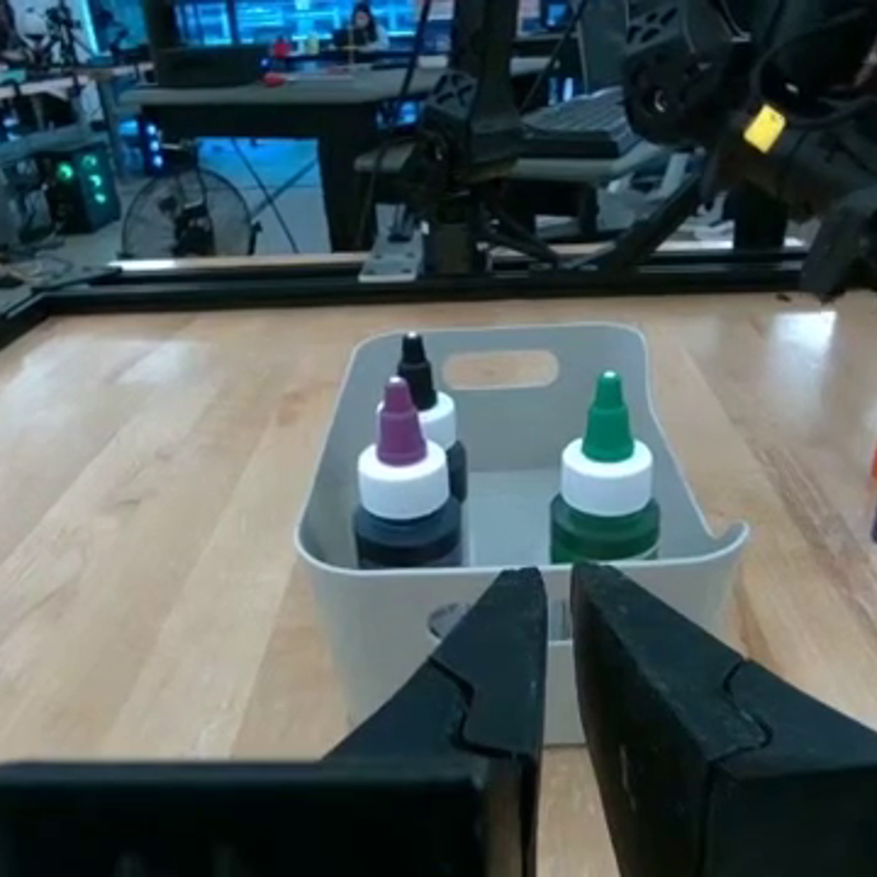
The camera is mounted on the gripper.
Is the green-tipped bottle seen at 602,507 less than 22 centimetres from the gripper's fingertips? -> Yes.
Is the purple-tipped bottle seen at 408,507 rightward of where the gripper currently is? -> No.
How far must you still advance to be level with the purple-tipped bottle seen at 408,507, in centimetres? A rough figure will do. Tell me briefly. -> 12 centimetres forward.
